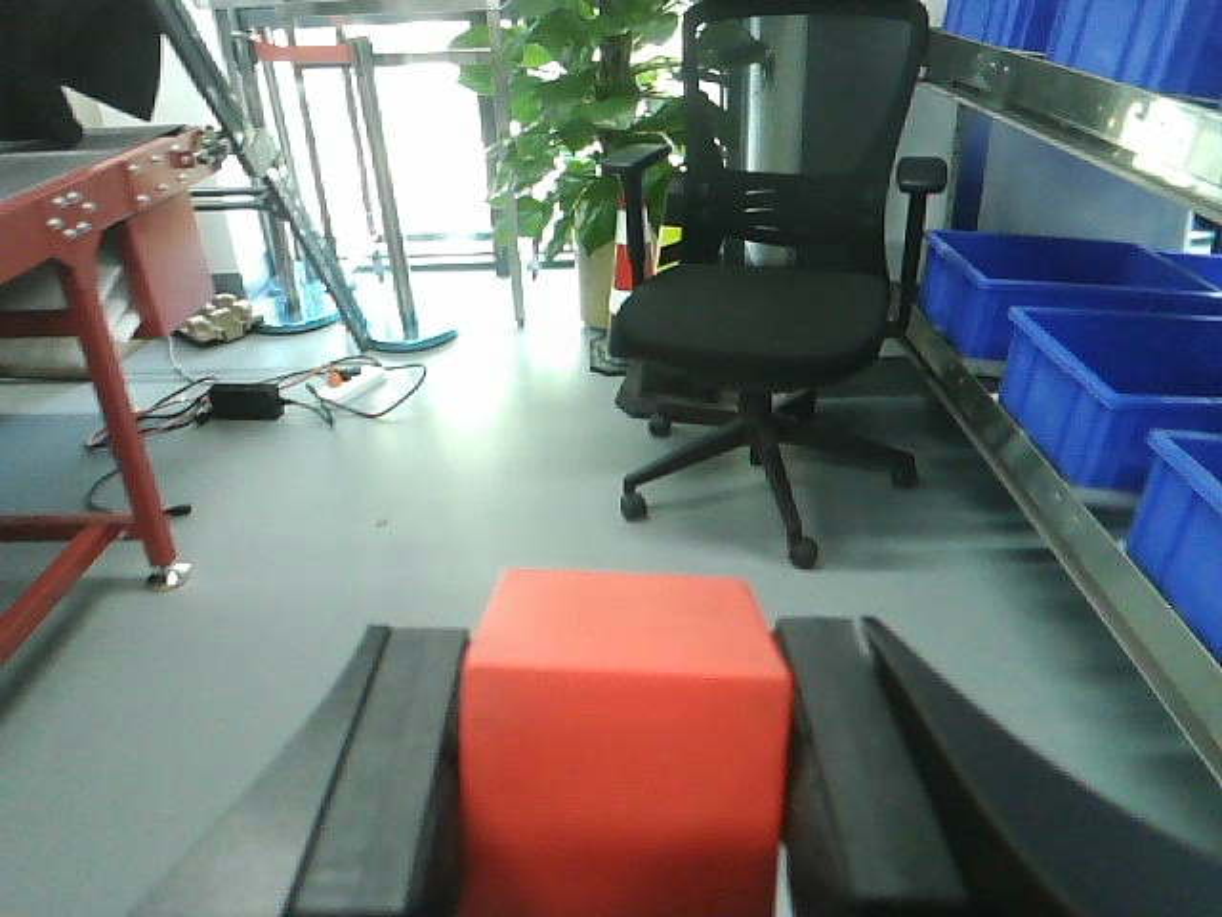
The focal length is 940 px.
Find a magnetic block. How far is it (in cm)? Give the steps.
Pixel: (625, 705)
Edges: (461, 743), (787, 743)
Apparent span = 787 − 461 = 326 px
Physical span ≈ 3.0 cm
Distance = focal length × physical span ÷ apparent span = 940 × 3.0 ÷ 326 = 8.7 cm
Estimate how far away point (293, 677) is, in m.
1.572
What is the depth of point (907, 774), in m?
0.082
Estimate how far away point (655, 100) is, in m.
2.495
